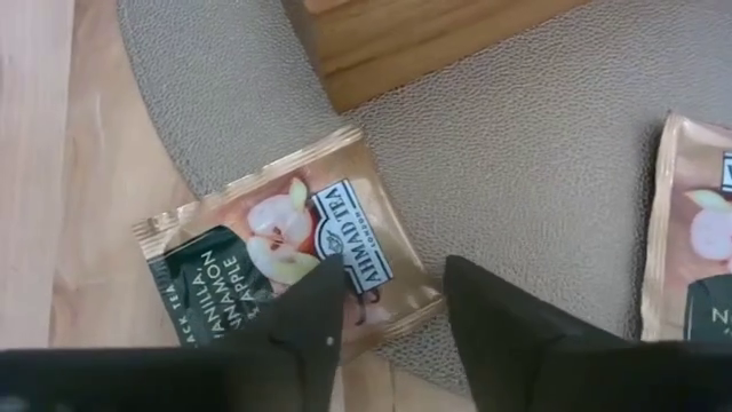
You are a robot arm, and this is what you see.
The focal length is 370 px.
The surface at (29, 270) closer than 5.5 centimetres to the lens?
no

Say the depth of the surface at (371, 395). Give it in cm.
10.4 centimetres

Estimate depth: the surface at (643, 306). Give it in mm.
104 millimetres

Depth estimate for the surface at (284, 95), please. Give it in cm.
11.7 centimetres

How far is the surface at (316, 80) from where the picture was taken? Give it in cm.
11.7 centimetres

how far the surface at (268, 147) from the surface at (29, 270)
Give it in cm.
8.2 centimetres

